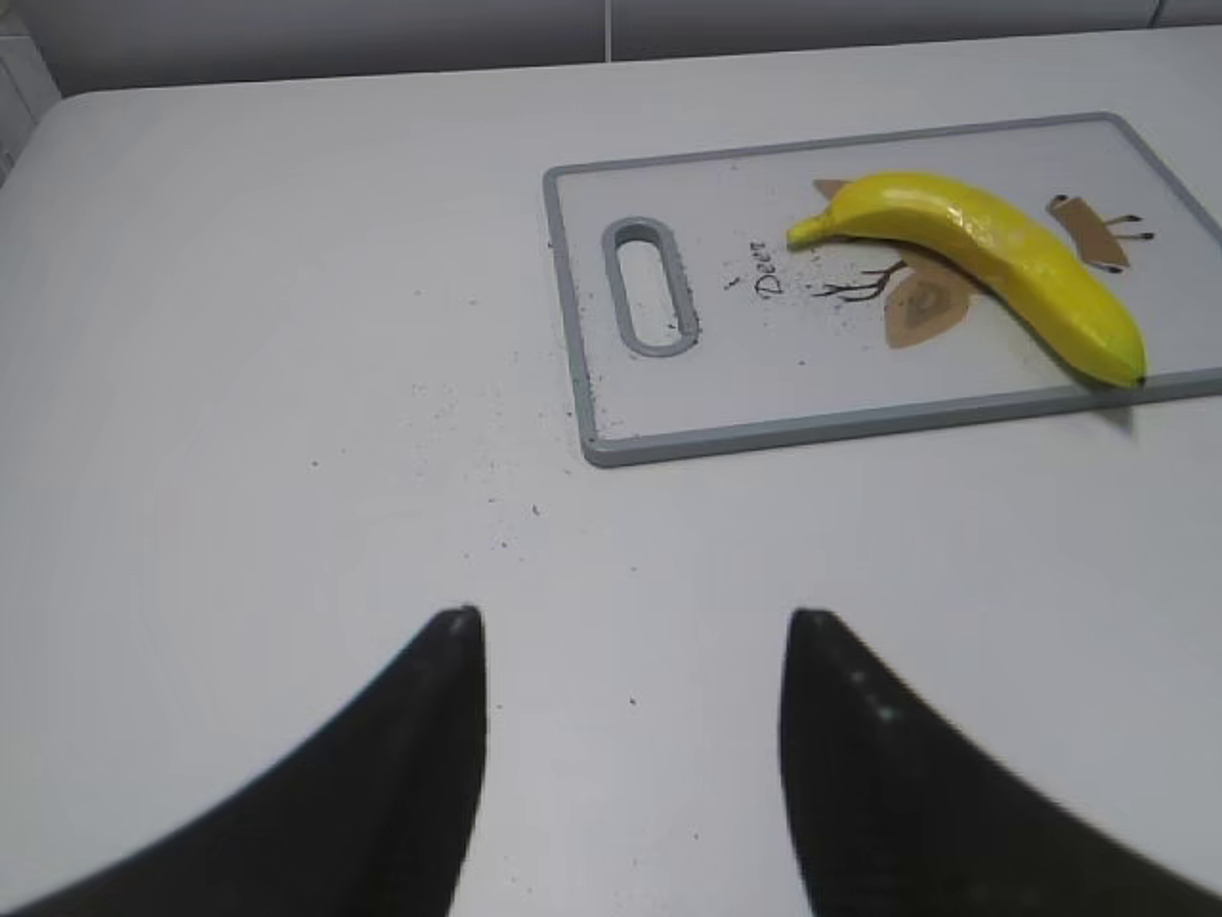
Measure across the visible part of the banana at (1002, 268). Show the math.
Physical size ≈ 16.1 cm
Opposite edges: (835, 196), (1136, 326)
Size in pixels = sqrt((1136 - 835)^2 + (326 - 196)^2) = 328 px
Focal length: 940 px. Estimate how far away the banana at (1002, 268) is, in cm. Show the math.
Depth = focal length * physical size / size in pixels = 940 * 16.1 / 328 = 46.1 cm
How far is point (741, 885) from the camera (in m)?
0.313
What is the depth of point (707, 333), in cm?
47.1
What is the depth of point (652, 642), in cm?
37.0
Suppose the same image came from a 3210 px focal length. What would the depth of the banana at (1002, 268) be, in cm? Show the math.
Depth = focal length * physical size / size in pixels = 3210 * 16.1 / 328 = 157.6 cm
